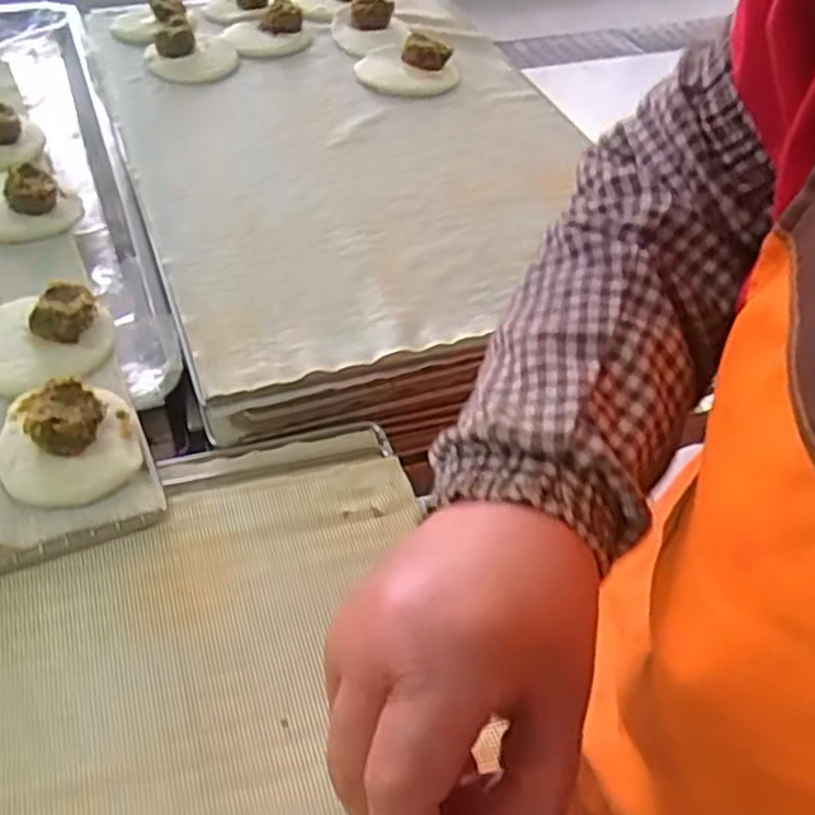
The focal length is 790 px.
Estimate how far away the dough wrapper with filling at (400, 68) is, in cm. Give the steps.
Opposite edges: (353, 71), (458, 71)
Physical span: about 10.2 cm
Apparent span = 458 - 353 = 105 px
Distance = focal length * physical span / apparent span = 790 * 10.2 / 105 = 76.7 cm
